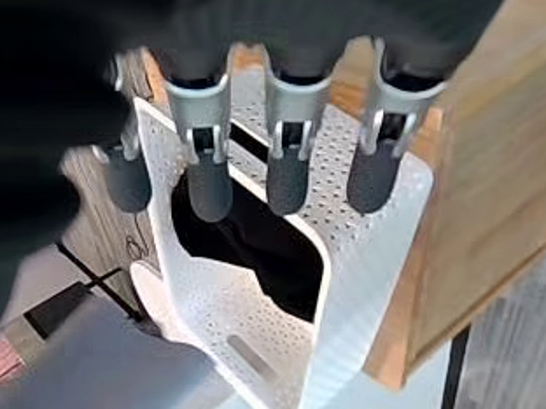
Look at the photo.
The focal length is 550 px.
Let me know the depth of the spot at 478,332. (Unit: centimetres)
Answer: 104.2 centimetres
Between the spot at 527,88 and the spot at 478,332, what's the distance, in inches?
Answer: 24.2 inches
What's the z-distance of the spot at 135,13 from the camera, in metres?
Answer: 0.065 metres
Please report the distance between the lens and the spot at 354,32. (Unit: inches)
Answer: 3.4 inches
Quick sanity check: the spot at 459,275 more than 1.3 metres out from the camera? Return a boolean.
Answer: false
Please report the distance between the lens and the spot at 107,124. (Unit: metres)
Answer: 0.068 metres
